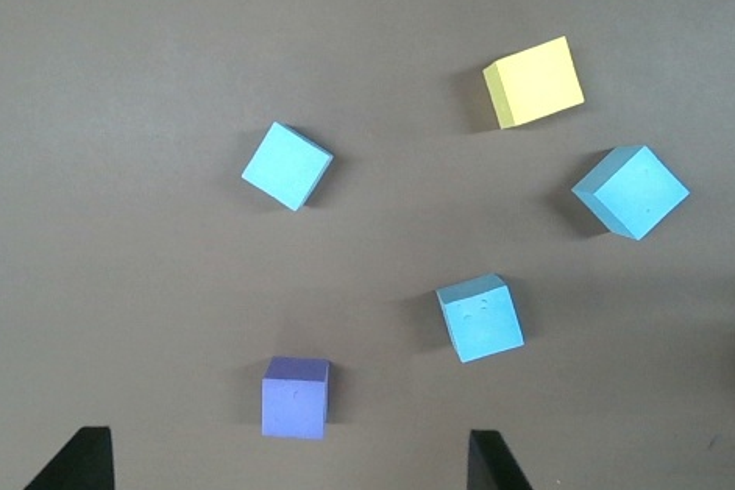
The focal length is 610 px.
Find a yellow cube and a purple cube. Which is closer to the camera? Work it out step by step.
Yellow cube: pixel (532, 85), depth ≈ 52.6 cm
Purple cube: pixel (294, 386), depth ≈ 58.1 cm
Comparison: 52.6 < 58.1
Closer to the camera: yellow cube
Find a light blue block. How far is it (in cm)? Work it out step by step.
Position in the image: (286, 167)
Edge pixels: (258, 148), (315, 184)
Apparent size = √((315 - 258)² + (184 - 148)²) = 67 px
Real size ≈ 6.1 cm
Distance from the camera = focal length · real size / apparent size = 610 · 6.1 / 67 = 55.5 cm
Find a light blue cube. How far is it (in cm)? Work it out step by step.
Position in the image: (629, 189)
Edge pixels: (603, 161), (658, 220)
Apparent size = √((658 - 603)² + (220 - 161)²) = 81 px
Real size ≈ 7.3 cm
Distance from the camera = focal length · real size / apparent size = 610 · 7.3 / 81 = 55.0 cm
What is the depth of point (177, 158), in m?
0.62
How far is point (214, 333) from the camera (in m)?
0.64
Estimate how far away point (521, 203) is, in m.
0.60
